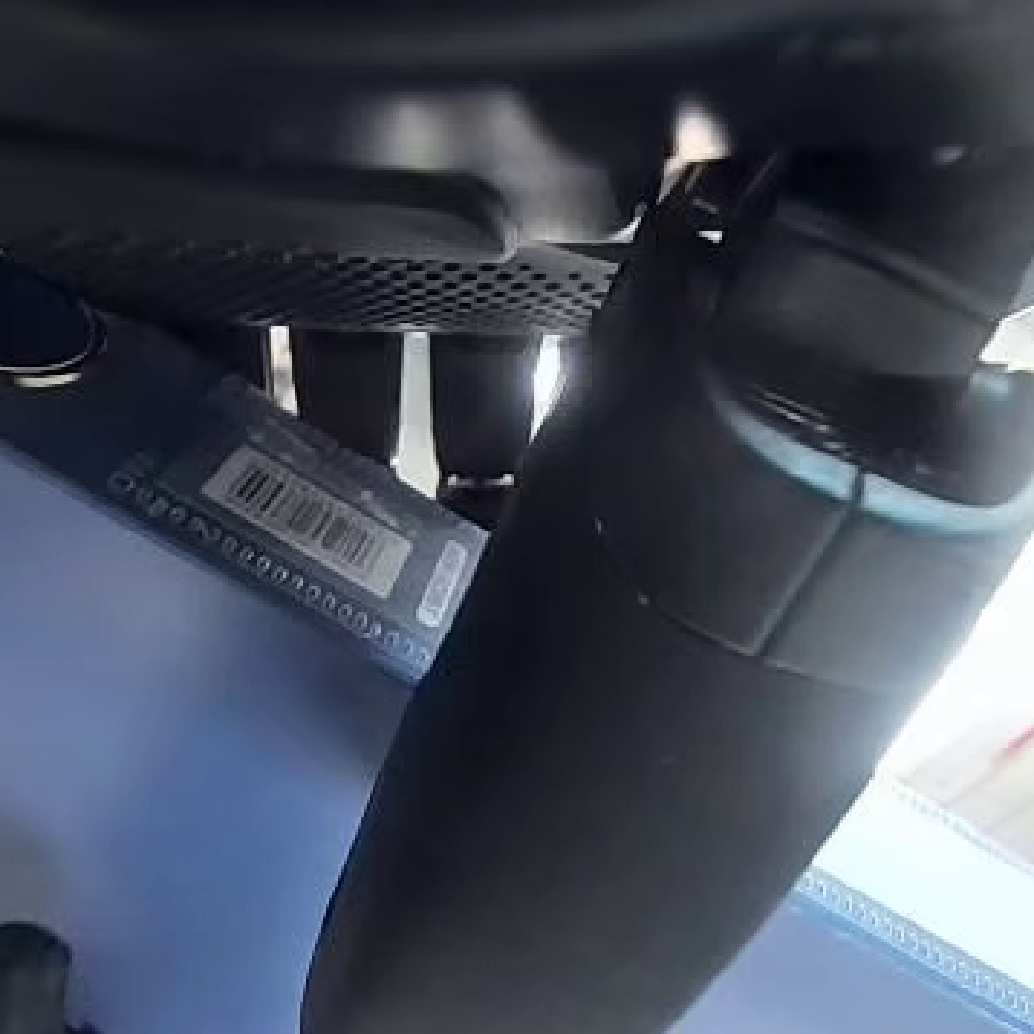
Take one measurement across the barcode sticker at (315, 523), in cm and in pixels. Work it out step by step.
Physical size ≈ 2.4 cm
Edge pixels: (221, 467), (400, 573)
Apparent size = √((400 - 221)² + (573 - 467)²) = 208 px
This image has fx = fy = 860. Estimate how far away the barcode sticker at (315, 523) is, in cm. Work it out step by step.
Distance from the camera = focal length · physical size / apparent size = 860 · 2.4 / 208 = 9.9 cm
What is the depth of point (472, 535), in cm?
11.0
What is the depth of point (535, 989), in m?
0.066
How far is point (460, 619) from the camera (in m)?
0.059
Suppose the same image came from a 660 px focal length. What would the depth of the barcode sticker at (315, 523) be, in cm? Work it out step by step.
Distance from the camera = focal length · physical size / apparent size = 660 · 2.4 / 208 = 7.6 cm
